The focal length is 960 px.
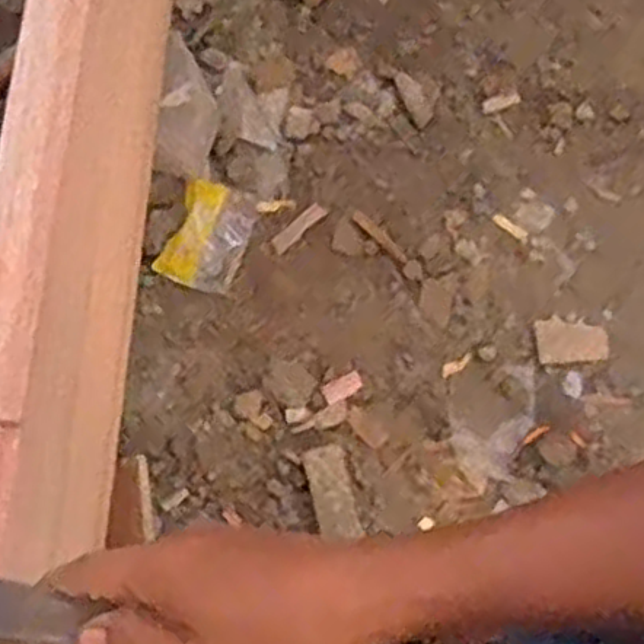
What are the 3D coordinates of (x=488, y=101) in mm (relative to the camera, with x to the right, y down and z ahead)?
(239, -318, 1387)

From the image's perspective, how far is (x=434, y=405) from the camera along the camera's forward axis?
1.293 m

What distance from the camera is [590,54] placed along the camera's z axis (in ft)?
4.555

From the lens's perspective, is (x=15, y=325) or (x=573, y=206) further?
(x=573, y=206)

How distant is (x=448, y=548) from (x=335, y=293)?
0.941 m

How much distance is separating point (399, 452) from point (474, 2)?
66.0 cm

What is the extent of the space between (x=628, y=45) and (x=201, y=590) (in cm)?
122.1

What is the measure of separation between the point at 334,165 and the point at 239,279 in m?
0.213

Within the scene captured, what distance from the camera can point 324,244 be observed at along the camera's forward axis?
52.33 inches

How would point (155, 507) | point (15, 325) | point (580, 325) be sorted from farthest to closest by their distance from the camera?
point (580, 325) > point (155, 507) > point (15, 325)

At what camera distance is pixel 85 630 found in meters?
0.409

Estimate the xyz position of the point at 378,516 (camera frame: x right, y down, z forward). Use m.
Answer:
(0.071, 0.247, 1.239)

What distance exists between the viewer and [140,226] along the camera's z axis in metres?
1.221

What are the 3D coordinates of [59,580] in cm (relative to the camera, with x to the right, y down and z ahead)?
(-11.7, 11.5, 42.3)

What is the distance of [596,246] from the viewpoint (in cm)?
133.4

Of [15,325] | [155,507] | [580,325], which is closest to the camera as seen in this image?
[15,325]

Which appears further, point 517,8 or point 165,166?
point 517,8

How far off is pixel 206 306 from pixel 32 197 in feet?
2.628

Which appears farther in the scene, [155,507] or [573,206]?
[573,206]

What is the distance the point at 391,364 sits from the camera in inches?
51.23

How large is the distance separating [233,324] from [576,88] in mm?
589

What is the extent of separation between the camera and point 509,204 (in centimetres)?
134.7

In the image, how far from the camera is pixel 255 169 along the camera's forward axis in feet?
4.358
